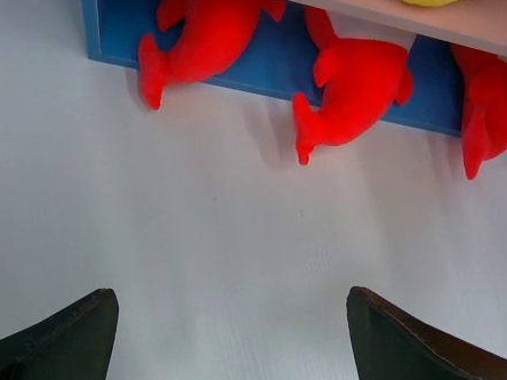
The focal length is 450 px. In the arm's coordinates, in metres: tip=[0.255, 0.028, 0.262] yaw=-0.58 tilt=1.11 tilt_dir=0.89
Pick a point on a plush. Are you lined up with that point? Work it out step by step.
Plush: at (362, 73)
Where the gripper would land if lowered straight down: (174, 329)
Gap right in the picture ~ 0.155 m
Gap up in the picture ~ 0.222 m
Picture right, in the arm's axes = (cos(yaw), sin(yaw)) = (cos(-0.58), sin(-0.58)) = (0.836, -0.548)
Picture up, in the arm's axes = (-sin(yaw), cos(yaw)) = (0.548, 0.836)
Move = gap right * picture right + gap up * picture up = 0.155 * (0.836, -0.548) + 0.222 * (0.548, 0.836) = (0.251, 0.101) m
Goal = tip + move = (0.255, 0.028) + (0.251, 0.101) = (0.506, 0.129) m
Distance to move = sqrt(0.251**2 + 0.101**2) = 0.271 m
Lined up (within 0.02 m)? 0.271 >= 0.02, so no
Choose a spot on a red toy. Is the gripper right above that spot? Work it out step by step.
Red toy: at (219, 13)
Where the gripper would land if lowered straight down: (174, 329)
Gap right in the picture ~ 0.024 m
Gap up in the picture ~ 0.256 m
Picture right, in the arm's axes = (cos(yaw), sin(yaw)) = (cos(-0.58), sin(-0.58)) = (0.836, -0.548)
Picture up, in the arm's axes = (-sin(yaw), cos(yaw)) = (0.548, 0.836)
Move = gap right * picture right + gap up * picture up = 0.024 * (0.836, -0.548) + 0.256 * (0.548, 0.836) = (0.160, 0.201) m
Goal = tip + move = (0.255, 0.028) + (0.160, 0.201) = (0.415, 0.229) m
Distance to move = sqrt(0.160**2 + 0.201**2) = 0.257 m
Lined up (within 0.02 m)? 0.257 >= 0.02, so no
